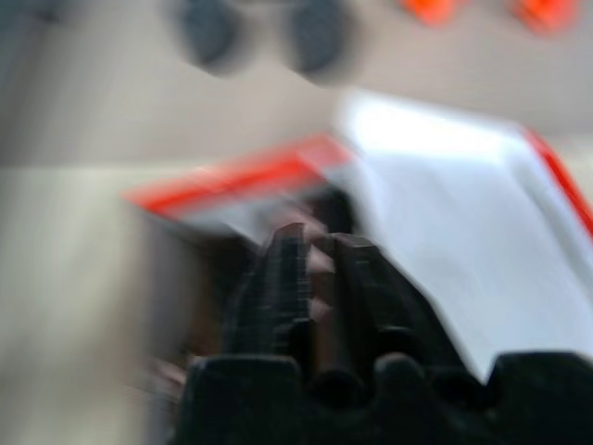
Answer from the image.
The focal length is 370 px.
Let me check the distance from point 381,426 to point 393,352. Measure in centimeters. I'd say 1.7 cm.
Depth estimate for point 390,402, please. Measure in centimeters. The camera is 5.2 cm from point 390,402.
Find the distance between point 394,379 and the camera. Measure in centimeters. Roughly 5.5 cm from the viewpoint.
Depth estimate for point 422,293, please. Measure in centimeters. Around 7.5 cm.
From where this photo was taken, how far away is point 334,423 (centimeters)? Depth: 4.9 cm.
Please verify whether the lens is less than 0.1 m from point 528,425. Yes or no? Yes
